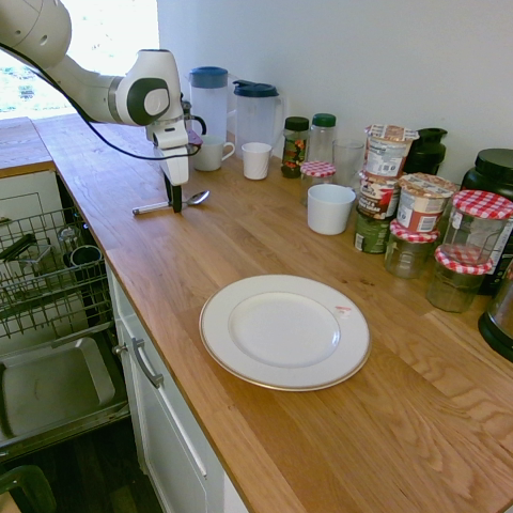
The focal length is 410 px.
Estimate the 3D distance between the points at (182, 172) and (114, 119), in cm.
16.7
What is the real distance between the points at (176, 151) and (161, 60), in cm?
17.0
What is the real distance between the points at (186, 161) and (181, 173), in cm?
2.7
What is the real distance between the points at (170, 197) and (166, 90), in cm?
29.1
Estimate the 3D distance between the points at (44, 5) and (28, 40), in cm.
4.8
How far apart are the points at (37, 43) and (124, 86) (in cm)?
19.9
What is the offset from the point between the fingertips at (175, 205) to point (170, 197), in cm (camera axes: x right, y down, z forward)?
-1.5, -2.4, 1.9
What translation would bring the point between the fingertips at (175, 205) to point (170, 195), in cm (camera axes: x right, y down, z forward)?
-1.5, -2.9, 1.6
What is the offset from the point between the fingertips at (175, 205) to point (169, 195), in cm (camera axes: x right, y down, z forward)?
-1.7, -2.8, 1.5
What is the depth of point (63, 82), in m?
0.732
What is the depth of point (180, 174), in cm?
85.5
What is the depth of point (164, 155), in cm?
83.6
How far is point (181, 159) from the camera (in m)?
0.843
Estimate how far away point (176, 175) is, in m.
0.854
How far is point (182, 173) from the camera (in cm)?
85.6
